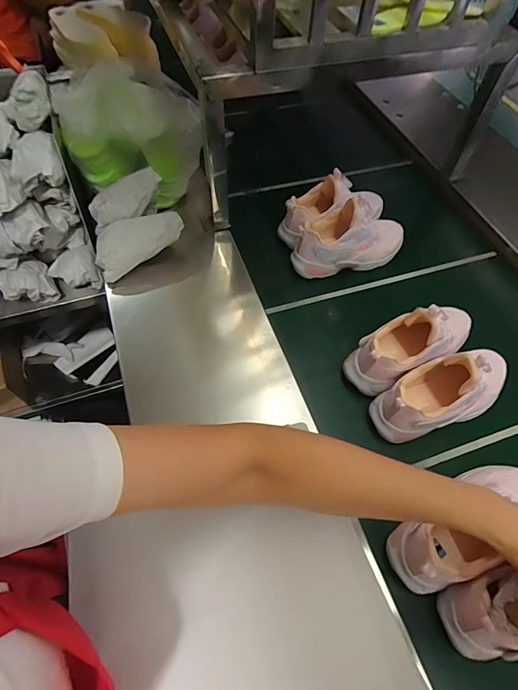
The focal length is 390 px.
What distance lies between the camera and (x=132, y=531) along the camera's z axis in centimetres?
36.9

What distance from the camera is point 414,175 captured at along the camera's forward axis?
0.975 m

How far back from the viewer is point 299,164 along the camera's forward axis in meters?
1.100

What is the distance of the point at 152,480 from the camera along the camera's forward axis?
0.278 m

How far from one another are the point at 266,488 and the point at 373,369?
278 millimetres

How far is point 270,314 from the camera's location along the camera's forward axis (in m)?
0.666

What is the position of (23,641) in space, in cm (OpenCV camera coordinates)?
(-14.6, 18.3, 23.8)

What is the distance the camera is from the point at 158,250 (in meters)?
0.639

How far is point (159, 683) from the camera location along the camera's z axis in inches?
12.96

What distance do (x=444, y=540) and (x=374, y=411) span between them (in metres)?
0.173

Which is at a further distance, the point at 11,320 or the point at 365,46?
the point at 11,320

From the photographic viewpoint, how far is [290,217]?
692 mm

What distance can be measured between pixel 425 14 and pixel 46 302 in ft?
2.447

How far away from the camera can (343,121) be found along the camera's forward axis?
98.6 cm

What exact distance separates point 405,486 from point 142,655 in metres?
0.274

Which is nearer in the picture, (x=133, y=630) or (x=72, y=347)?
(x=133, y=630)

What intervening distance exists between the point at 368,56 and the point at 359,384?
473 mm

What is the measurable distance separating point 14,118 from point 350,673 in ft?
2.825

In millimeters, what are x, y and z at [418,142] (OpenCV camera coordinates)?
(497, -633, 1204)

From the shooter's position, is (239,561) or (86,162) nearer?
(239,561)

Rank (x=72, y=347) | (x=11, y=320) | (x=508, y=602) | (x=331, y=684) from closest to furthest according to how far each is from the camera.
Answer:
1. (x=331, y=684)
2. (x=508, y=602)
3. (x=11, y=320)
4. (x=72, y=347)

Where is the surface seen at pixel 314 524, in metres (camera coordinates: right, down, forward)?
(0.057, 0.184, 0.395)

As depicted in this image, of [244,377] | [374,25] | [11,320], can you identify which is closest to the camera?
[374,25]
